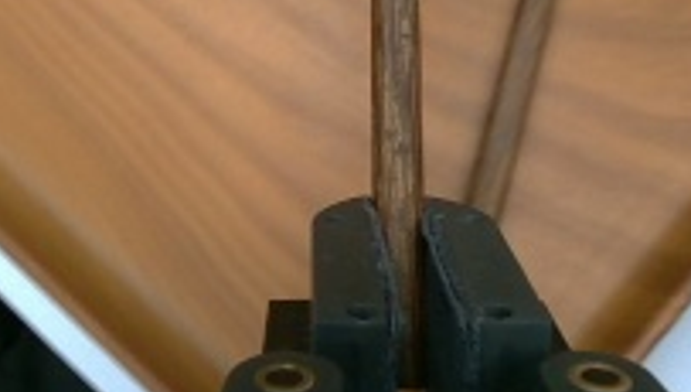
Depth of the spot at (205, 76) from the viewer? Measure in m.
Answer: ~0.148 m
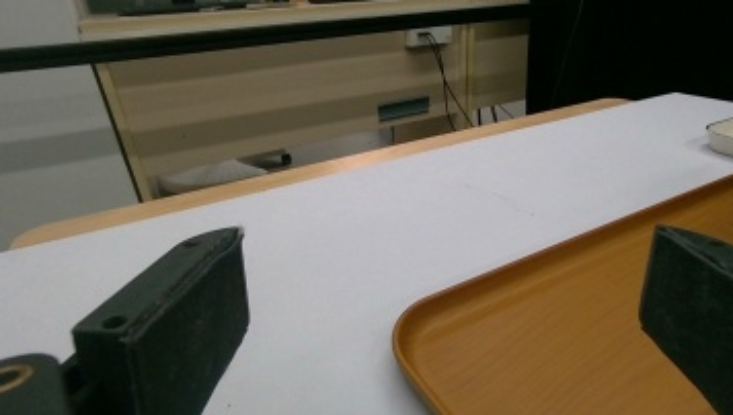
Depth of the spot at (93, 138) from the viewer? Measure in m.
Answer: ~1.181 m
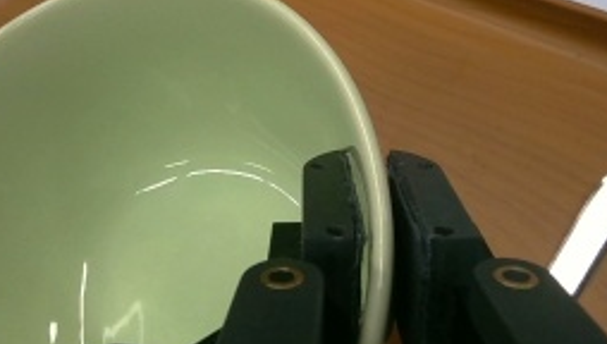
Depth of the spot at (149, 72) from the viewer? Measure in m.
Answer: ~0.110 m
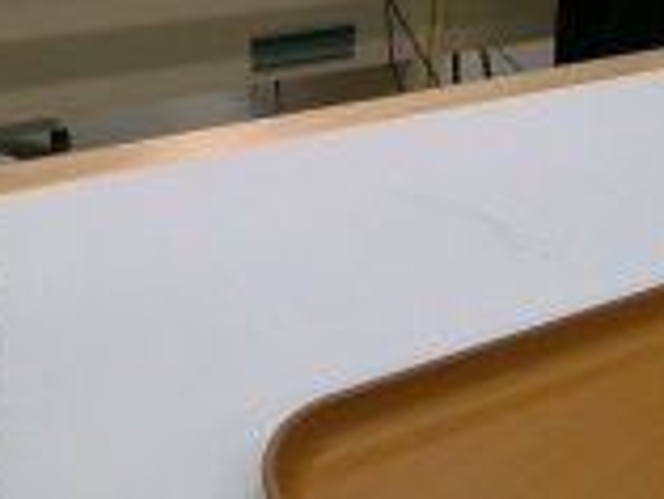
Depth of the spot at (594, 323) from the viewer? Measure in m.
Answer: ~0.287 m
